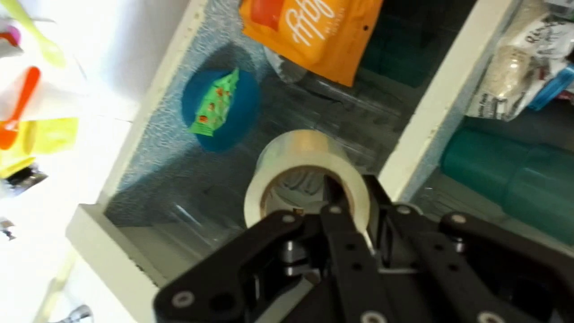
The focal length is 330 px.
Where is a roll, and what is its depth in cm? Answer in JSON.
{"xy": [303, 156], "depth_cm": 15.2}
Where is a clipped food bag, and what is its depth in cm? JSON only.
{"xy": [315, 32], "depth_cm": 39.5}
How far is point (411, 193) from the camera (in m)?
0.328
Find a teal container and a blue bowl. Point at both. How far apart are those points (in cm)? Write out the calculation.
Teal container: pixel (519, 173), depth ≈ 32.0 cm
Blue bowl: pixel (232, 131), depth ≈ 47.6 cm
Gap across the image ≈ 31.1 cm
Depth gap = 47.6 - 32.0 = 15.6 cm
Straight-line distance = √(gap across the image² + depth gap²) = √(31.1² + 15.6²) = 34.8 cm
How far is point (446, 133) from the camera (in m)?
0.322
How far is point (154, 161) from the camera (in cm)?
44.6
